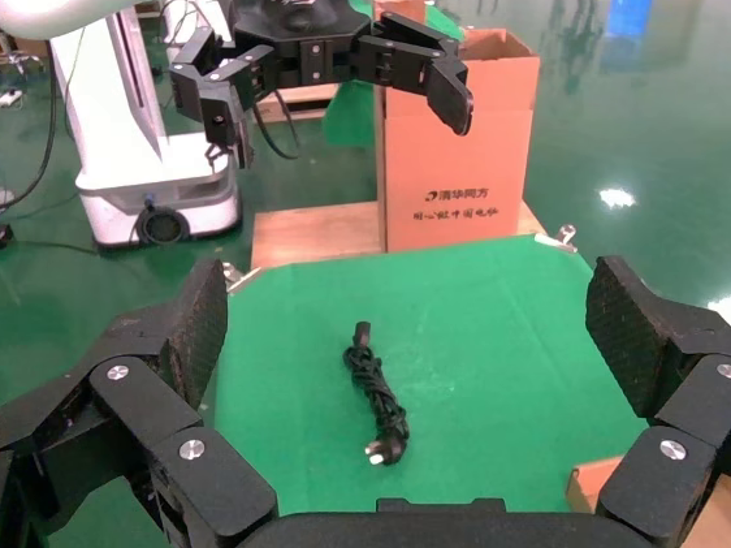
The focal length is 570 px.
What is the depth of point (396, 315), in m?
0.846
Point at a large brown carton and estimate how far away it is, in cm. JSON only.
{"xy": [449, 175], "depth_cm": 155.9}
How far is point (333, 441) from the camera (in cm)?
66.8
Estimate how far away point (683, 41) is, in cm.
365.0
